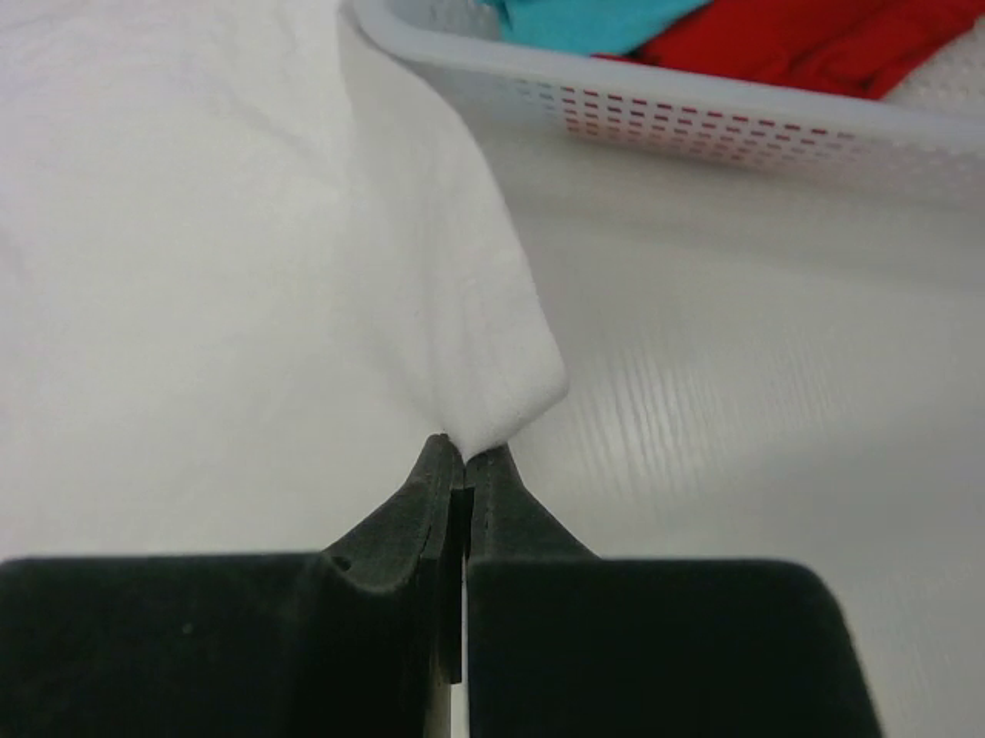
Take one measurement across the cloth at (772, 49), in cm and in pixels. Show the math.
Physical span ≈ 15.9 cm
Edge pixels: (639, 49), (938, 49)
Apparent span = 938 - 639 = 299 px
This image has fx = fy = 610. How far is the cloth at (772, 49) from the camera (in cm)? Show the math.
Depth = focal length * physical span / apparent span = 610 * 15.9 / 299 = 32.4 cm
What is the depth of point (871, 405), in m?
0.29
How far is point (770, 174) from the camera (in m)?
0.32
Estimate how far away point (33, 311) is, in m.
0.35
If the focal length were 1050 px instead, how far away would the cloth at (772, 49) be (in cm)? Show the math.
Depth = focal length * physical span / apparent span = 1050 * 15.9 / 299 = 55.8 cm
